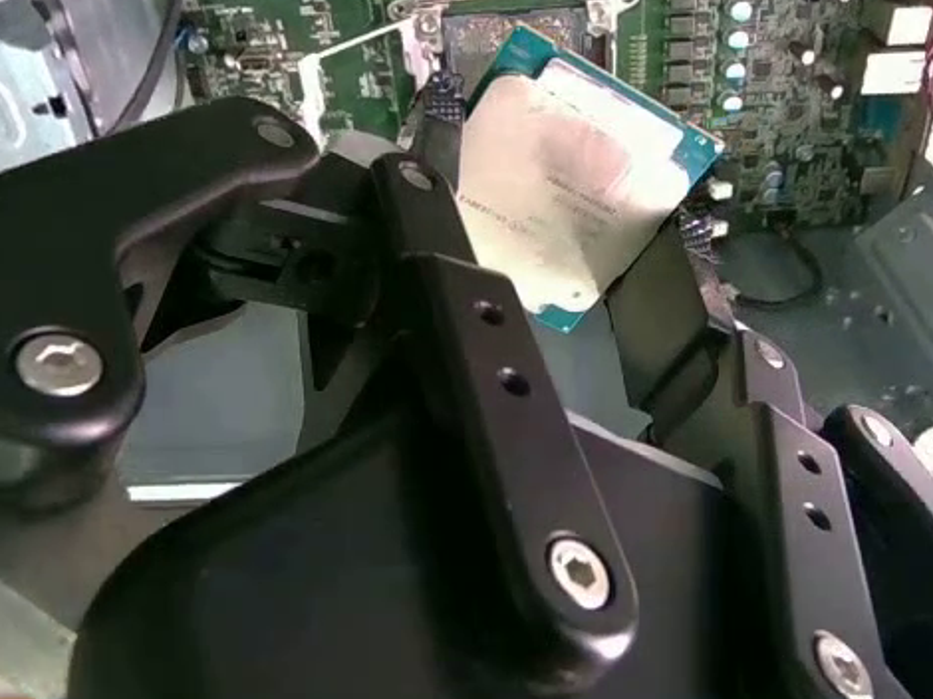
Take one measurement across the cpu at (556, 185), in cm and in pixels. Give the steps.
Physical size ~ 4.0 cm
Endpoints: (462, 127), (648, 241)
Size in the image = sqrt((648 - 462)**2 + (241 - 127)**2) = 218 px
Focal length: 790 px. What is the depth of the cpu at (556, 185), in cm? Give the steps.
Depth = focal length * physical size / size in the image = 790 * 4.0 / 218 = 14.5 cm
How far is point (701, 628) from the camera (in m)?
0.07
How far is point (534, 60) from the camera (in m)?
0.14
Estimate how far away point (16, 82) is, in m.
0.26
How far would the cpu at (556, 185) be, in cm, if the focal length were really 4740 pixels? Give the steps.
Depth = focal length * physical size / size in the image = 4740 * 4.0 / 218 = 87.0 cm
